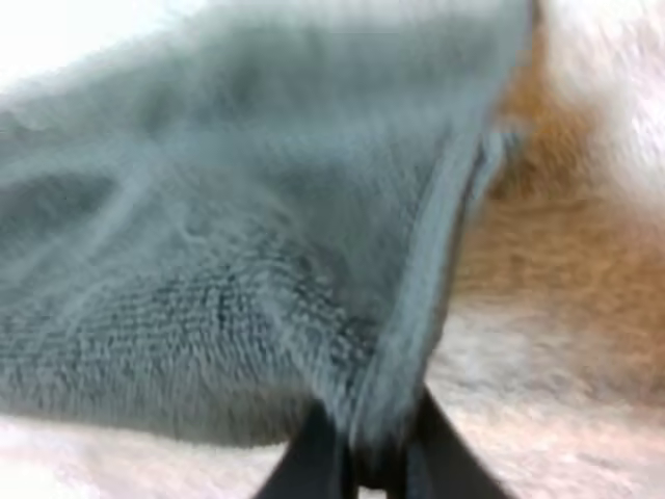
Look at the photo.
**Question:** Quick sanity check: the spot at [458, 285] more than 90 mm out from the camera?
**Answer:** Yes.

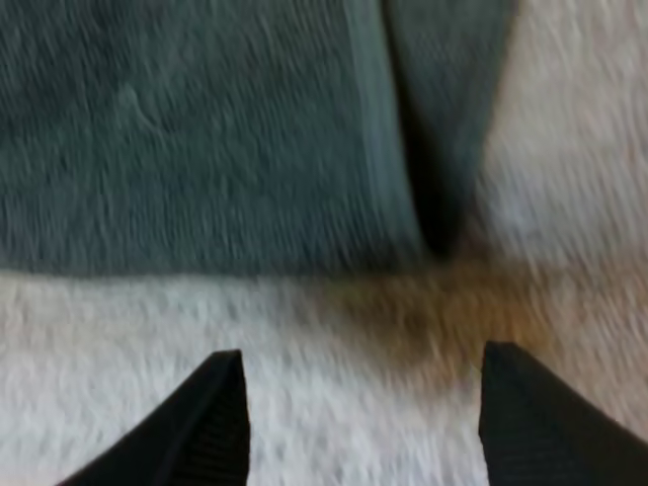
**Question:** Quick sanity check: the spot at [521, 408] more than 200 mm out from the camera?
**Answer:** No.

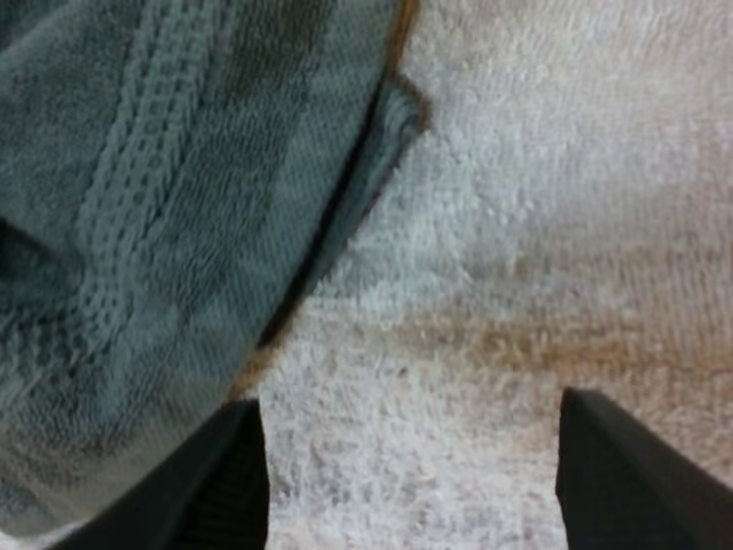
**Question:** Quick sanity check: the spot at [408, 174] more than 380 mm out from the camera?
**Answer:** No.

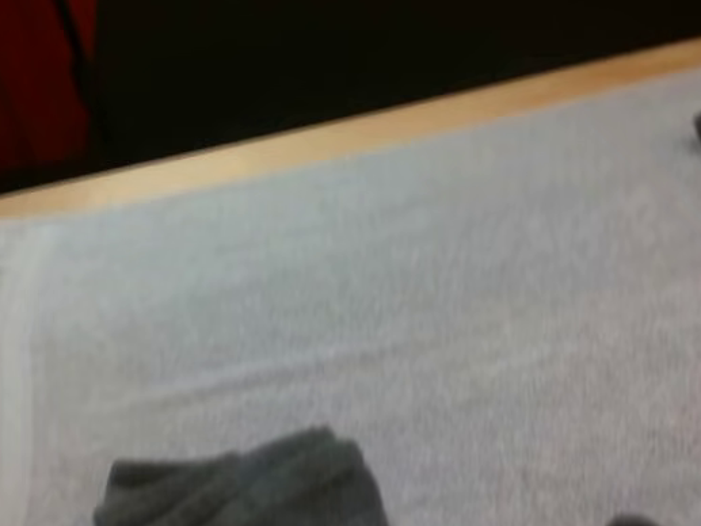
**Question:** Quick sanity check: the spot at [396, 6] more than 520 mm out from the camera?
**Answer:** Yes.

